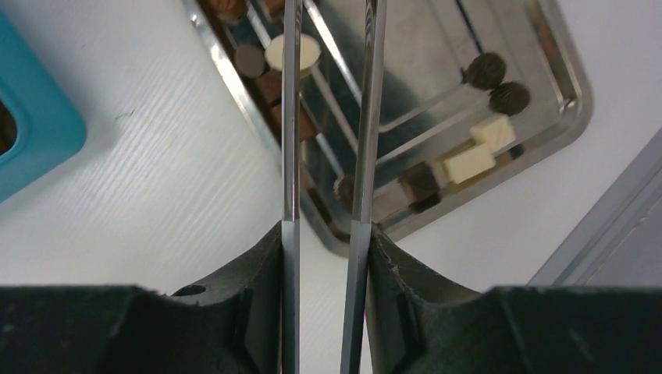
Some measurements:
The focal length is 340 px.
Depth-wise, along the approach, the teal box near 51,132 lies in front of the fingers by 0.09 meters.
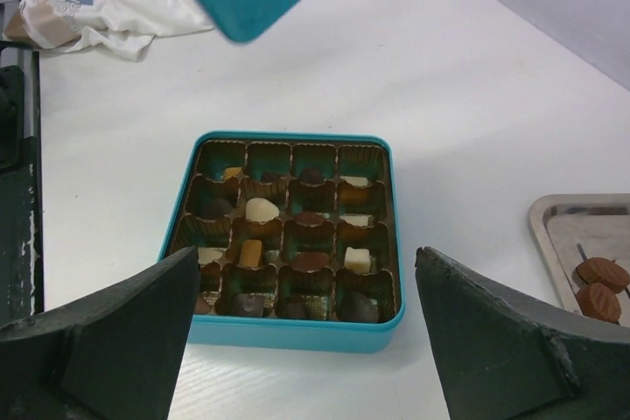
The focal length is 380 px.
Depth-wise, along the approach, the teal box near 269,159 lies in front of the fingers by 0.19 meters.
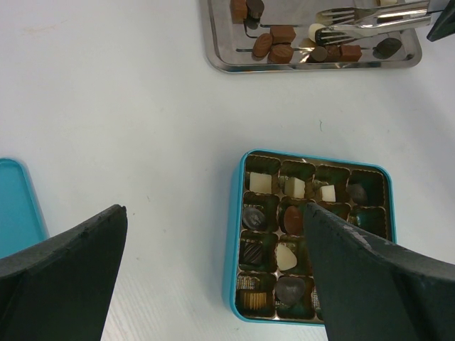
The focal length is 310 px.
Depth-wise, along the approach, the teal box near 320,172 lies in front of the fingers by 0.15 meters.
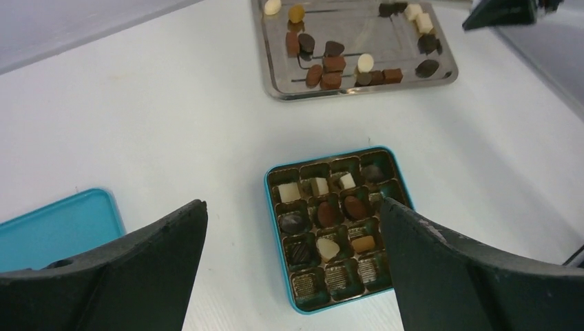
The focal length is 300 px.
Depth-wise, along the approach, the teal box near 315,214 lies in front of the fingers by 0.13 meters.
